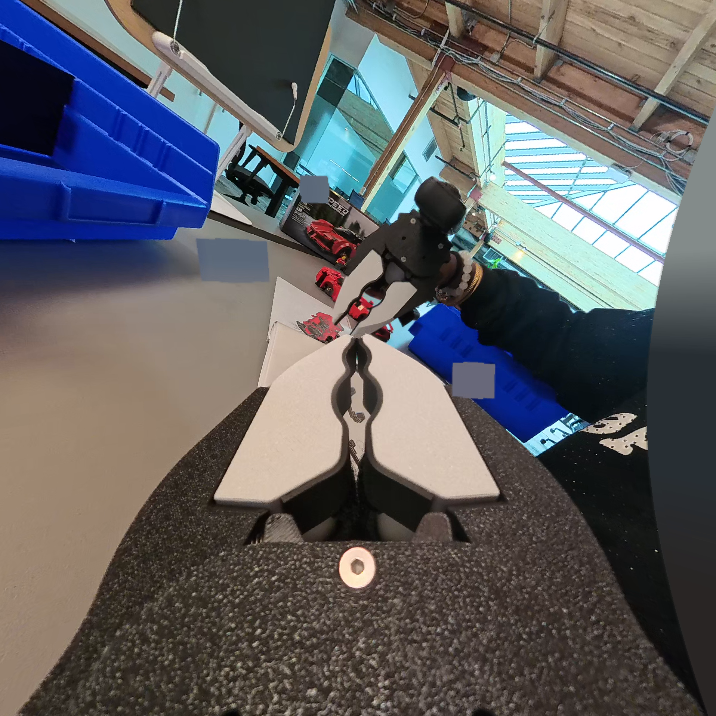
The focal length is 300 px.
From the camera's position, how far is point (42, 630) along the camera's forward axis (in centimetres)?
8.4

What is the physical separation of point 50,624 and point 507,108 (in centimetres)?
547.1

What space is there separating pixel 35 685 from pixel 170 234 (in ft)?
1.04

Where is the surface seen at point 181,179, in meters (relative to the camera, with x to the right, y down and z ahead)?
(-0.170, -0.171, 0.289)

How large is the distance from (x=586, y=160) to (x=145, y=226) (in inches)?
267.45

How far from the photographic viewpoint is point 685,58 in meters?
2.51

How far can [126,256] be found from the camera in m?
0.25

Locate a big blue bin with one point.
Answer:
(96, 155)

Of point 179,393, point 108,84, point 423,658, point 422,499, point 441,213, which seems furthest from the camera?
point 108,84

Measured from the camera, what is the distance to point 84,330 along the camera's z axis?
0.560 feet

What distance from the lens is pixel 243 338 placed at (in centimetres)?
26.3

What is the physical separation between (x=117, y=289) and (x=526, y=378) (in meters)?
0.54

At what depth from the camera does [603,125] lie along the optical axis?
3.48m

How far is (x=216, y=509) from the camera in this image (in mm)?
63

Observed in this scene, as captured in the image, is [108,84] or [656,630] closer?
[656,630]

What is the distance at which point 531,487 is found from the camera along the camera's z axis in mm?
66

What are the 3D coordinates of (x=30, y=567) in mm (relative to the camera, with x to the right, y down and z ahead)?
(-100, 64, 92)

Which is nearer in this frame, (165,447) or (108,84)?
(165,447)

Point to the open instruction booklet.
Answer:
(294,321)

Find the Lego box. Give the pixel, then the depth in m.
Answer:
(329,228), 0.747 m
